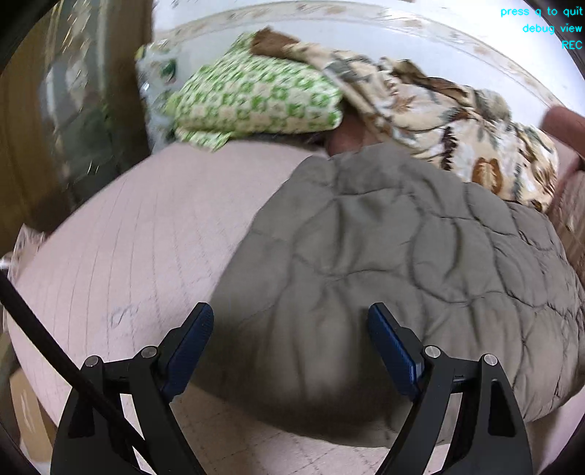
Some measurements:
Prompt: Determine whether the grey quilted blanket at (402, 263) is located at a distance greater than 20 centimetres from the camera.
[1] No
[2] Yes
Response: 1

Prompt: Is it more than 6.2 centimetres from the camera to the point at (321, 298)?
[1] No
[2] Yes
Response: 2

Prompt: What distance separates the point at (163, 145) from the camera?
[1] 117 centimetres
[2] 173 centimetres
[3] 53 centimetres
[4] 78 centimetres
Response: 4

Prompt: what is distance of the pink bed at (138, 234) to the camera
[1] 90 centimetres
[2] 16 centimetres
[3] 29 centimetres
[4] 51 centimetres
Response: 3

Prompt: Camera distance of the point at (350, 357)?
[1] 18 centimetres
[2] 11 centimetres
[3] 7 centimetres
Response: 2

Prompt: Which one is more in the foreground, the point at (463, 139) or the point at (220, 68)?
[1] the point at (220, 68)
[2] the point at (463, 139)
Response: 2

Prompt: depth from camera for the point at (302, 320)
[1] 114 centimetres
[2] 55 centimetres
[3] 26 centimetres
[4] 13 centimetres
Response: 4

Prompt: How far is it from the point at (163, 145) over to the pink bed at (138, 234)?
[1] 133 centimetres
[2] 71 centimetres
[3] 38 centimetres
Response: 2

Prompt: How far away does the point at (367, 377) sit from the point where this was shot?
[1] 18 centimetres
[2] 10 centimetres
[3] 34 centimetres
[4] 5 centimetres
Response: 2

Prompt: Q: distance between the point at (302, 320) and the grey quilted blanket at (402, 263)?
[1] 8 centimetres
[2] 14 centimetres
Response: 1

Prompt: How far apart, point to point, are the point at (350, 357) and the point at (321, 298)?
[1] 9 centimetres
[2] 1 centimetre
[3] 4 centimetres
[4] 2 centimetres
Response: 3

